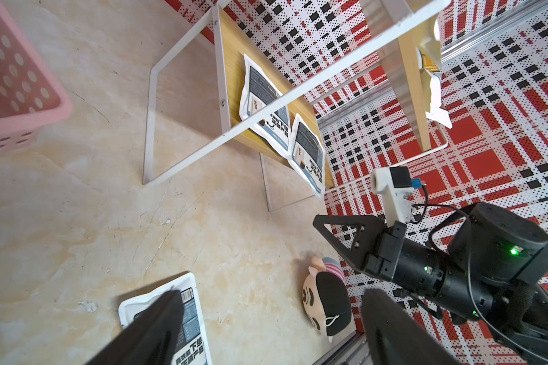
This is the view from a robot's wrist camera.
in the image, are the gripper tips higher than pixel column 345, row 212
No.

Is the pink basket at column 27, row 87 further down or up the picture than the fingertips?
The pink basket at column 27, row 87 is further up in the picture.

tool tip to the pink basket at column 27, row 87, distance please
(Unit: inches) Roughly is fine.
Around 10 inches to the pink basket at column 27, row 87.

